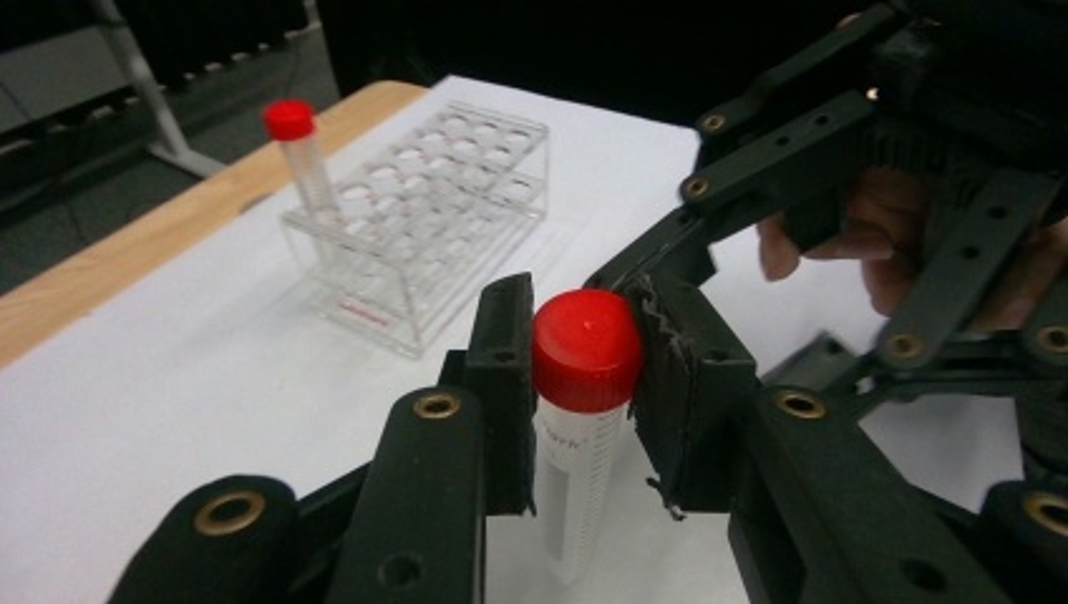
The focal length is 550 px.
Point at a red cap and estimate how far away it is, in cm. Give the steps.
Position in the image: (588, 343)
Opposite edges: (586, 290), (586, 411)
Apparent size = 411 − 290 = 121 px
Physical size ≈ 2.0 cm
Depth = focal length × physical size ÷ apparent size = 550 × 2.0 ÷ 121 = 9.1 cm
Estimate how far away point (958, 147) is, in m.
0.128
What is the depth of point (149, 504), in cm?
24.9
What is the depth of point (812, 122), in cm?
14.1
